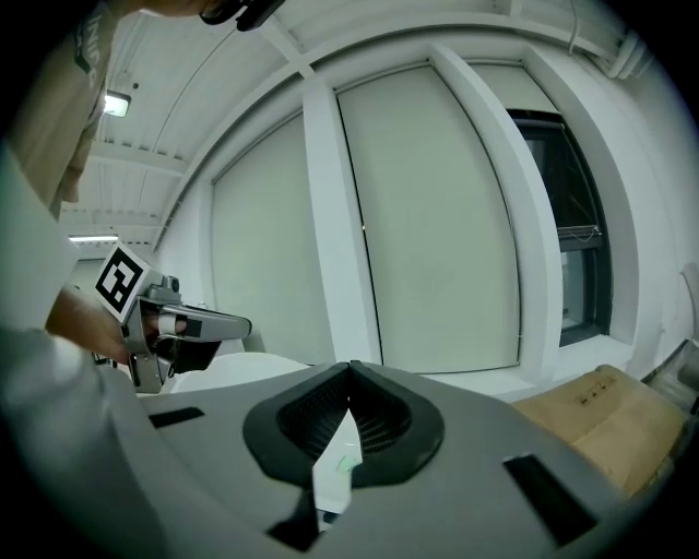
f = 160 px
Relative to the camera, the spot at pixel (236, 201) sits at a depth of 135.1 centimeters.
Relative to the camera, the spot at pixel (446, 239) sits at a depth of 73.2 centimeters.
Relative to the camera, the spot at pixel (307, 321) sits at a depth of 108.4 centimeters.
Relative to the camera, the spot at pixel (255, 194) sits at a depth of 123.6 centimeters.
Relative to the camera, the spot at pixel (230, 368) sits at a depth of 80.0 centimeters.
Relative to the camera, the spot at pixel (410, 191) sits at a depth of 77.8 centimeters.
